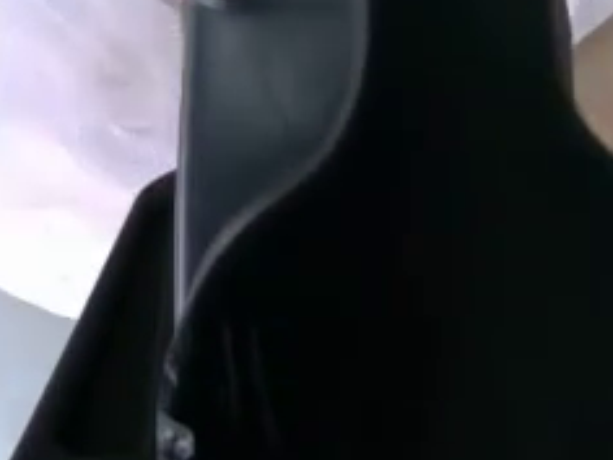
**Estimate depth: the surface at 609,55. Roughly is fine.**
Somewhere near 0.30m.

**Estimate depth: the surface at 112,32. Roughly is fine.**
Somewhere near 0.34m.

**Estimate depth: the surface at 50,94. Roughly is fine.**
Somewhere near 0.32m.

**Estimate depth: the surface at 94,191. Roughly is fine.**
Somewhere near 0.30m.

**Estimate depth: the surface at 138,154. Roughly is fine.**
Somewhere near 0.32m.

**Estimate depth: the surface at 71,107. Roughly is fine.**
Somewhere near 0.33m.

